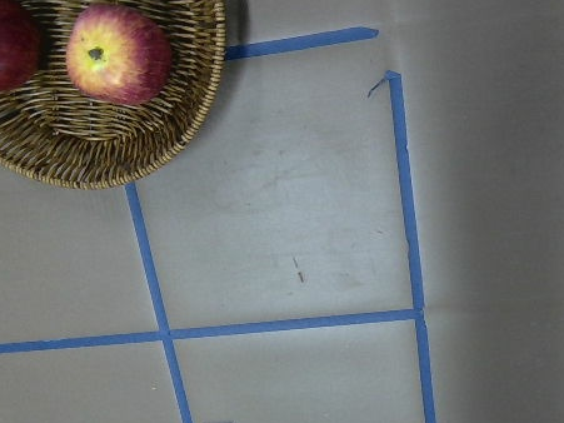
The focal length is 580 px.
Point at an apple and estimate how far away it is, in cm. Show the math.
Position in the image: (118, 50)
Endpoints: (106, 101), (132, 9)
Apparent size = √((132 − 106)² + (101 − 9)²) = 96 px
True size ≈ 6.8 cm
Depth = focal length × true size ÷ apparent size = 580 × 6.8 ÷ 96 = 41.1 cm
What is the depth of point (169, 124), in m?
0.472
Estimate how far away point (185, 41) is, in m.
0.460
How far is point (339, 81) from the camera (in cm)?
46.7
